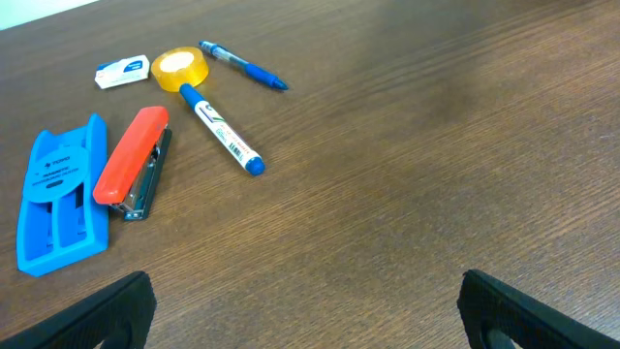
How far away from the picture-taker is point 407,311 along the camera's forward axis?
0.188 m

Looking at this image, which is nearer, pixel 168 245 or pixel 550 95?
pixel 168 245

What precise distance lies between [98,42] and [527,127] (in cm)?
50.2

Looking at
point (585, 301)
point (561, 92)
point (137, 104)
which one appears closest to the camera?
point (585, 301)

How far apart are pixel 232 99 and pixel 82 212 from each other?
16.1 centimetres

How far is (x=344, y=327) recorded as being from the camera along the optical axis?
18.6 cm

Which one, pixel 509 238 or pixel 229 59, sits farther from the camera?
pixel 229 59

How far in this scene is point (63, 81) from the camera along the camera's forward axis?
0.367m

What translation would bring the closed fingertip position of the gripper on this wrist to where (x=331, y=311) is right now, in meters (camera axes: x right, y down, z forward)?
(0.014, 0.050, 0.097)

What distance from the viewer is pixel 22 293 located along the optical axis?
0.724 feet

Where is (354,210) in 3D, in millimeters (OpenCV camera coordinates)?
(32, 26, 229)

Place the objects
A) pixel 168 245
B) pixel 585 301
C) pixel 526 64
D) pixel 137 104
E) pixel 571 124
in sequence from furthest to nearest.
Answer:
pixel 137 104
pixel 526 64
pixel 571 124
pixel 168 245
pixel 585 301

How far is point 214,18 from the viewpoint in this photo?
0.411 m

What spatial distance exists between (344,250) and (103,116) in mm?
283

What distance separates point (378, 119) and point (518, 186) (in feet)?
0.391

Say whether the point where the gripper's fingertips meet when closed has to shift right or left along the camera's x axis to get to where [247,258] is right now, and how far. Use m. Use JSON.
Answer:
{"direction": "left", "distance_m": 0.043}

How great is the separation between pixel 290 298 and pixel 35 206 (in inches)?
8.16

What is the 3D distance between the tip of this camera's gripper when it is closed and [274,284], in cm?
11.8

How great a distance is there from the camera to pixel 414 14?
36.6 centimetres

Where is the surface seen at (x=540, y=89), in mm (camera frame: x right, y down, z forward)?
(205, -76, 277)

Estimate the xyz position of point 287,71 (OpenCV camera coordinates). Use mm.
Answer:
(-24, -109, 330)

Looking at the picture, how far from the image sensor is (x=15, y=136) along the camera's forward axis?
12.58 inches

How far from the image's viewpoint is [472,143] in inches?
9.92

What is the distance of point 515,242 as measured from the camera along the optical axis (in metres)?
0.203

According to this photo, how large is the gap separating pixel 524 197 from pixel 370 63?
7.41 inches

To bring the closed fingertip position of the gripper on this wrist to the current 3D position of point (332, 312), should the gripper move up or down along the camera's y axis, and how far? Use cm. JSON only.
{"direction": "down", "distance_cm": 5.0}
